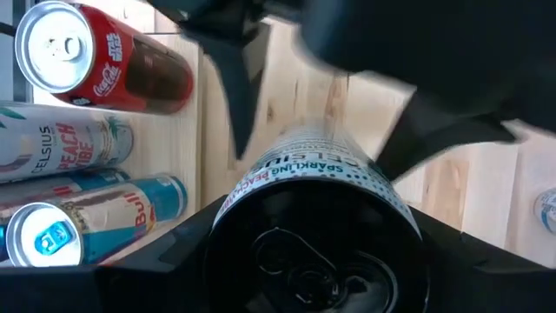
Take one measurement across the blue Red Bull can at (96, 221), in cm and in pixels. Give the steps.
Actual size: about 4.7 cm
Edge pixels: (90, 191), (105, 259)
Size in pixels = sqrt((105 - 90)^2 + (259 - 191)^2) = 70 px
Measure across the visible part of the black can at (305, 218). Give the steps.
Actual size: about 5.0 cm
Edge pixels: (216, 218), (413, 218)
Size in pixels = 413 - 216 = 197 px
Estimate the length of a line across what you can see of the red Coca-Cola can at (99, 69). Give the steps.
Actual size: about 6.0 cm
Edge pixels: (80, 105), (124, 25)
Size in pixels = sqrt((124 - 80)^2 + (105 - 25)^2) = 91 px
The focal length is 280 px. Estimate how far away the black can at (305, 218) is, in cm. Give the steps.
Distance from the camera = focal length * actual size / size in pixels = 280 * 5.0 / 197 = 7.1 cm
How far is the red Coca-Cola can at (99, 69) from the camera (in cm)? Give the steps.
Distance from the camera = focal length * actual size / size in pixels = 280 * 6.0 / 91 = 18.5 cm
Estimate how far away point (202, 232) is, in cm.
7.4
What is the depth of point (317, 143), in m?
0.095
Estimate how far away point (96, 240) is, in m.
0.176
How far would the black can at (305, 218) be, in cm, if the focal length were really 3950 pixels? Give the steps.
Distance from the camera = focal length * actual size / size in pixels = 3950 * 5.0 / 197 = 100.3 cm
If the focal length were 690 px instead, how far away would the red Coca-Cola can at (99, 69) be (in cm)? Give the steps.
Distance from the camera = focal length * actual size / size in pixels = 690 * 6.0 / 91 = 45.5 cm
